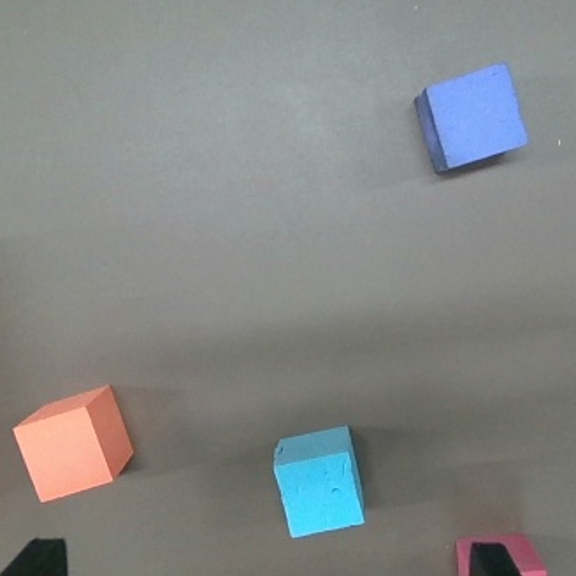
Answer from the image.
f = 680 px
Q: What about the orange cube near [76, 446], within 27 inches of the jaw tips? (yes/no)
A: yes
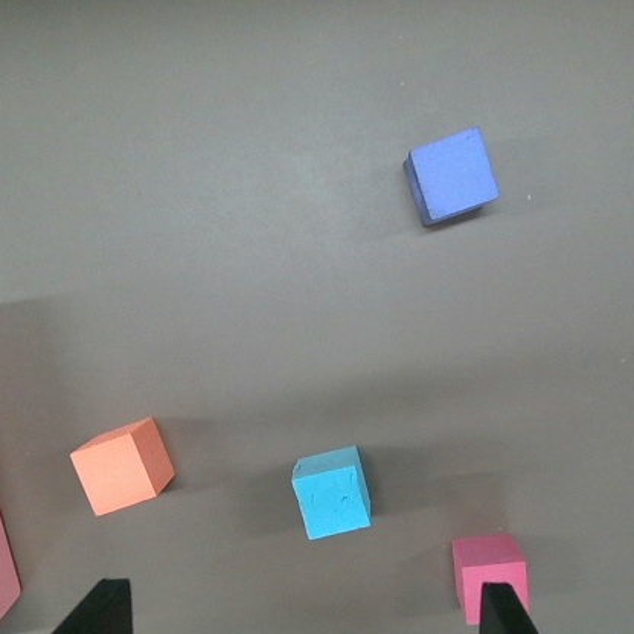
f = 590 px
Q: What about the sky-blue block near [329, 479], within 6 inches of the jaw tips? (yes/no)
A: no
